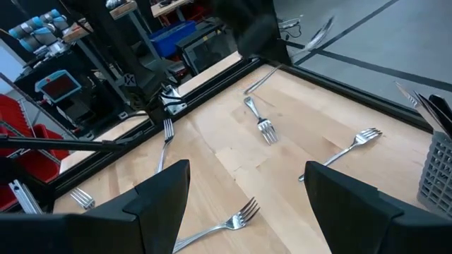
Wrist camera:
Operator: In the camera image, does the slim silver utensil handle at <188, 240> fail to be on the gripper's right?
Robot: yes
Operator: A tool is carried from the slim silver utensil handle at <188, 240> straight over to the fork at <371, 132>. Does it head right or left in the picture?
Robot: right
Operator: Which of the gripper's sides, right or left, faces away from the fork at <371, 132> from the wrist camera's view?
Robot: left
